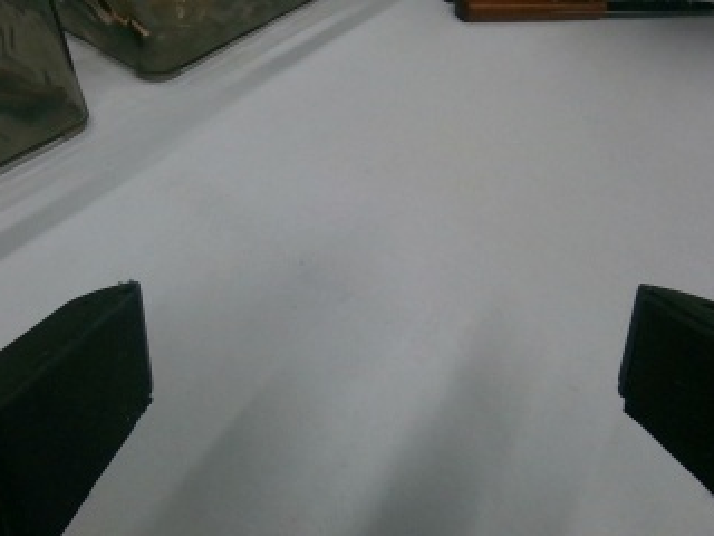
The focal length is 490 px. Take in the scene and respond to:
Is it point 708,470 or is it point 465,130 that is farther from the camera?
point 465,130

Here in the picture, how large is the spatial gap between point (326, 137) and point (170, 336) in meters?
0.102

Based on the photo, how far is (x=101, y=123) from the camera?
6.99 inches

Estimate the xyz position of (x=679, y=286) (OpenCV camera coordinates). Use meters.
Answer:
(0.115, 0.007, 0.175)

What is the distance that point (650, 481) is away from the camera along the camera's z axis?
0.130m

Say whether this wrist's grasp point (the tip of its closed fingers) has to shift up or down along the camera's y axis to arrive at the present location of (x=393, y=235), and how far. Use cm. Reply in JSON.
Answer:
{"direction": "up", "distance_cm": 1.9}

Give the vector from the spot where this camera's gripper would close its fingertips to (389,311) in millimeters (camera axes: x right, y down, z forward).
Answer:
(4, 6, 35)

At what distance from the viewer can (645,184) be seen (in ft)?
0.683

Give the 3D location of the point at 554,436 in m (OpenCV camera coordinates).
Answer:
(0.054, 0.046, 0.133)

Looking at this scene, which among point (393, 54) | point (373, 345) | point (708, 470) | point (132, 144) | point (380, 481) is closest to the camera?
point (708, 470)

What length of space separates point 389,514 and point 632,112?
22.5cm

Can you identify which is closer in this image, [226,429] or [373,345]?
[226,429]

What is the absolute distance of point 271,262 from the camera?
0.500 feet

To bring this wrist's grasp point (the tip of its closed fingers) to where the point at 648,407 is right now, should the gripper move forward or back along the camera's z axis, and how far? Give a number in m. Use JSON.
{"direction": "back", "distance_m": 0.033}

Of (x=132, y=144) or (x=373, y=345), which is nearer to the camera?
(x=373, y=345)

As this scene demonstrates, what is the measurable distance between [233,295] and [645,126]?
213 mm

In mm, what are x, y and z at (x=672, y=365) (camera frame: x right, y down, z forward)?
(49, 15, 76)

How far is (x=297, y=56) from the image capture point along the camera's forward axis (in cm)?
22.4

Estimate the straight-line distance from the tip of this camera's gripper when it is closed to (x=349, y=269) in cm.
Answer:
4.3

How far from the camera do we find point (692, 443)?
0.073m

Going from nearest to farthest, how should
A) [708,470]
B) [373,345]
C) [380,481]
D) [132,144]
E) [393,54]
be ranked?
[708,470] → [380,481] → [373,345] → [132,144] → [393,54]

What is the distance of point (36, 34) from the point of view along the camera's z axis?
0.469ft

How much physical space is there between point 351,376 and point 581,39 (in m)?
0.255

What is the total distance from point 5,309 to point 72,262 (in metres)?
0.021

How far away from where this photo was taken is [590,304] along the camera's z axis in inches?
6.43

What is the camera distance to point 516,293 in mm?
161

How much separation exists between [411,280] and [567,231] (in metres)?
0.069
